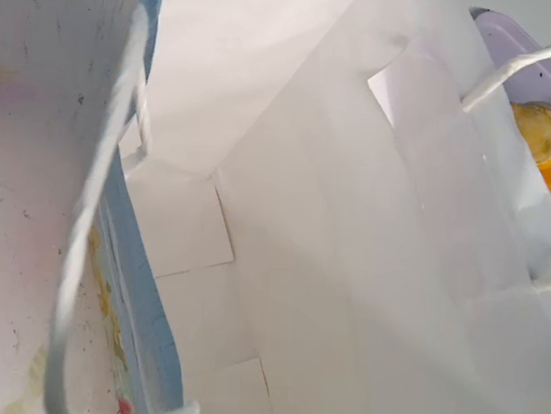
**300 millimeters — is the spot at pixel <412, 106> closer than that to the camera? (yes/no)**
Yes

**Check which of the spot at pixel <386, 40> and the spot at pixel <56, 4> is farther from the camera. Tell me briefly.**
The spot at pixel <56, 4> is further away.

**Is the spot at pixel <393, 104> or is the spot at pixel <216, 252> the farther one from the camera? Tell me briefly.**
My answer is the spot at pixel <216, 252>.

